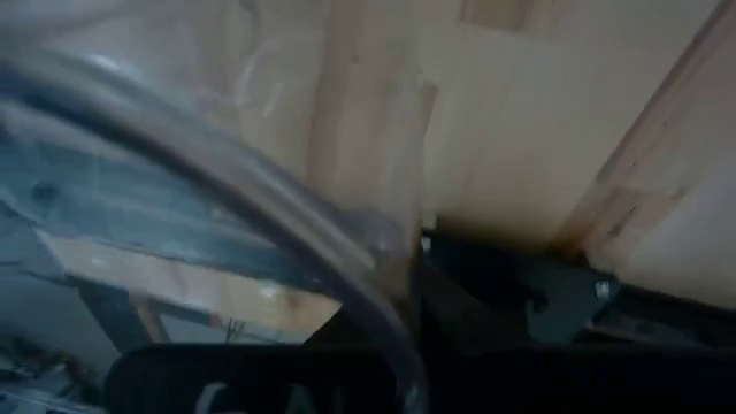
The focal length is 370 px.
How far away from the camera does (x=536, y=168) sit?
0.649ft

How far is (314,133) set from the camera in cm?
21.0

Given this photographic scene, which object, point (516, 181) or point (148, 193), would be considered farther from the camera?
point (148, 193)

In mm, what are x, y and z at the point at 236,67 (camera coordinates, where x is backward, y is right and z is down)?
(-192, -70, -74)

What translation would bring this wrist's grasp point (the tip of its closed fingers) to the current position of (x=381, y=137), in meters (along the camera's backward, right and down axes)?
(-0.094, -0.005, -0.059)

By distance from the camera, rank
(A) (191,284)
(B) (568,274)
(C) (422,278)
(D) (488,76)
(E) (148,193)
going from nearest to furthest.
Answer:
(C) (422,278) < (D) (488,76) < (B) (568,274) < (E) (148,193) < (A) (191,284)

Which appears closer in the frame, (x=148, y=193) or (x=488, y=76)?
(x=488, y=76)

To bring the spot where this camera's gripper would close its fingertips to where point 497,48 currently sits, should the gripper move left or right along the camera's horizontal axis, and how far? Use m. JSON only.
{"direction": "right", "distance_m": 0.045}

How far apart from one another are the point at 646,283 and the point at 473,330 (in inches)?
9.27

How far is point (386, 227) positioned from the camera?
24.7cm

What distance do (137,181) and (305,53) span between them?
0.537 ft

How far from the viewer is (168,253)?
0.998 ft

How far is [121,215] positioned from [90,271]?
0.118 metres

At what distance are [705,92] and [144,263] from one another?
39.4cm

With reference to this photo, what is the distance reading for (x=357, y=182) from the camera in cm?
22.7

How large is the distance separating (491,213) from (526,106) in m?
0.069

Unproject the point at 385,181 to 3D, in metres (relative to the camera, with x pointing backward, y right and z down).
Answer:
(-0.222, 0.009, -0.017)

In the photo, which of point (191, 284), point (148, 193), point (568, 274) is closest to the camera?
point (568, 274)

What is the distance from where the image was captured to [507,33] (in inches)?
6.23

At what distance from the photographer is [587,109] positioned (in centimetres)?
17.3

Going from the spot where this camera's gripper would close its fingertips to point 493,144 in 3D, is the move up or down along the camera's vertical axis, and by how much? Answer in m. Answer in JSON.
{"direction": "up", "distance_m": 0.053}

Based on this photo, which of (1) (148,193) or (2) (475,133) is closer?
(2) (475,133)

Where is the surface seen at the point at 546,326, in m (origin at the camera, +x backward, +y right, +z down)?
(-0.233, 0.111, 0.073)

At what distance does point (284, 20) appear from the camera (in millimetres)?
172

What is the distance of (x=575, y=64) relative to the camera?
0.529 ft

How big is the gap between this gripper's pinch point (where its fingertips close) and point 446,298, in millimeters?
33
